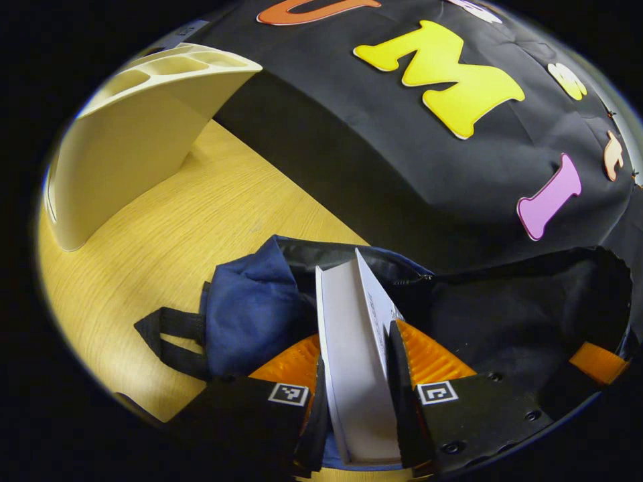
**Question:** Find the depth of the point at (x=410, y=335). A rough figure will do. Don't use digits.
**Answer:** Eleven centimetres.

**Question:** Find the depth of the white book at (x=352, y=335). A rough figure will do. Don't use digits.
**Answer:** Eleven centimetres.

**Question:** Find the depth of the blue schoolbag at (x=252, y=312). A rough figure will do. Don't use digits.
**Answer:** Sixteen centimetres.

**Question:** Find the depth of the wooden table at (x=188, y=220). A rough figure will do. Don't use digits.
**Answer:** Twenty-one centimetres.

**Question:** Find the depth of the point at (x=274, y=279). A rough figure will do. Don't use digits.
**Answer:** Nineteen centimetres.

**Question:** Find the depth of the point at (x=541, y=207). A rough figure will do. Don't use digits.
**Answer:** Thirty-one centimetres.

